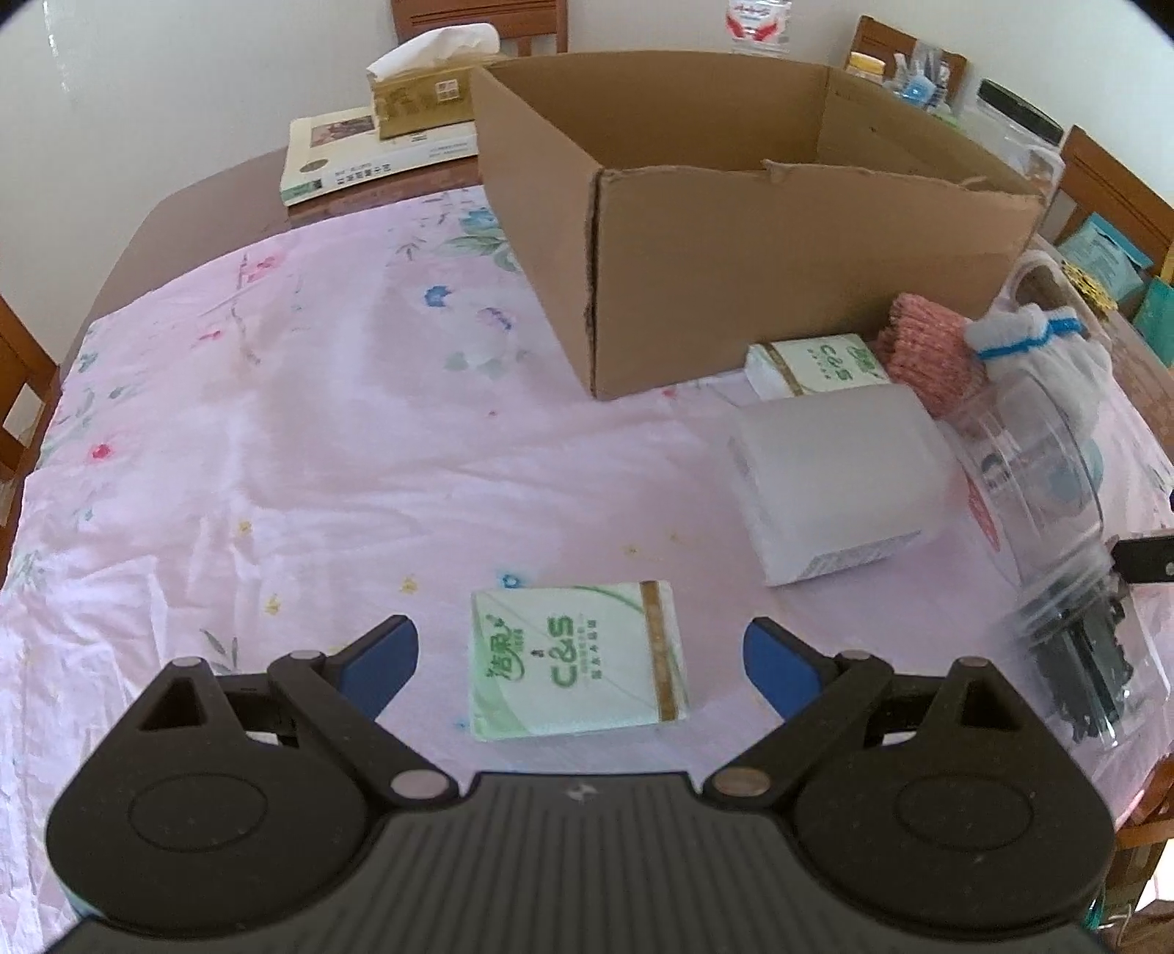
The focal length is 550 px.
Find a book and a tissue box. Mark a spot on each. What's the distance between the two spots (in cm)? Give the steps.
Book: pixel (336, 150), depth ≈ 38.6 cm
Tissue box: pixel (577, 657), depth ≈ 13.3 cm
Gap across the image ≈ 41.3 cm
Depth gap = 38.6 − 13.3 = 25.3 cm
Distance = √(gap across the image² + depth gap²) = √(41.3² + 25.3²) = 48.4 cm
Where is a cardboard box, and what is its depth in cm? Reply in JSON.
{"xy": [687, 210], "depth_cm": 16.2}
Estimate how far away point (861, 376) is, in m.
0.22
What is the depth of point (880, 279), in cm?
21.6
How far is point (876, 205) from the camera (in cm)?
17.4
